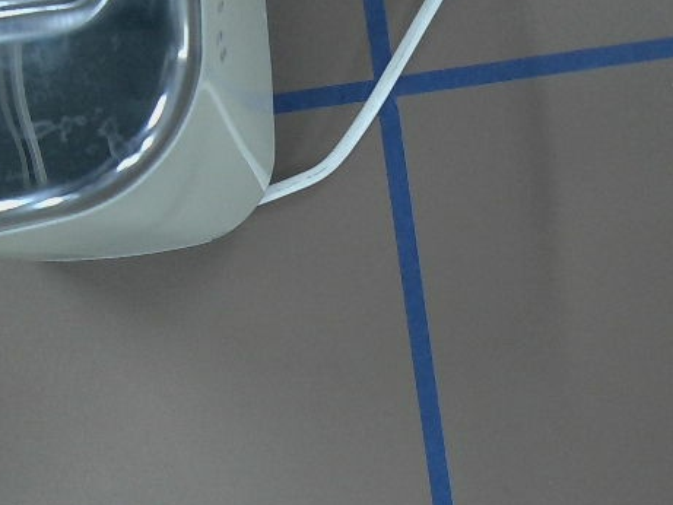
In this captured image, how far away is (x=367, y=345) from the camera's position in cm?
33.8

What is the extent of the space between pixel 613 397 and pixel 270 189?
19.9 cm

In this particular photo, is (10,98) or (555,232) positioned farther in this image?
(555,232)

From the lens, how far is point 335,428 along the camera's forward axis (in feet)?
1.106

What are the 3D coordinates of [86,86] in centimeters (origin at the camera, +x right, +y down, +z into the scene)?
(-5.7, -3.8, 15.8)

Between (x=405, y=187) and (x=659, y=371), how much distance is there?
0.157m

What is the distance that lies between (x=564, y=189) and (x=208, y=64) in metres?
0.220

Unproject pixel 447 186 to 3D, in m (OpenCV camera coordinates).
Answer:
(0.055, -0.033, 0.338)

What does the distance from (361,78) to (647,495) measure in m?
0.253

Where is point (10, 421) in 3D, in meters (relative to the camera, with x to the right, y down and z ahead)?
(-0.166, 0.086, 0.343)

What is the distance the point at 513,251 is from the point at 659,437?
4.67 inches

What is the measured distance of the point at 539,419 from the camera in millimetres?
334

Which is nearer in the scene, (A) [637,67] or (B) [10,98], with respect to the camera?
(B) [10,98]

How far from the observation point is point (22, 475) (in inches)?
13.48

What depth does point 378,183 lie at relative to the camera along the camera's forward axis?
339 millimetres

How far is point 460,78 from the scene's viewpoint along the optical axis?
339 mm

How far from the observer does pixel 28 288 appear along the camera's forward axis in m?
0.345

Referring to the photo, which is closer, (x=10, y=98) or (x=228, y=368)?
(x=10, y=98)

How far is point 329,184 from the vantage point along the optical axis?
0.340m

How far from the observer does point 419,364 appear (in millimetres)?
337
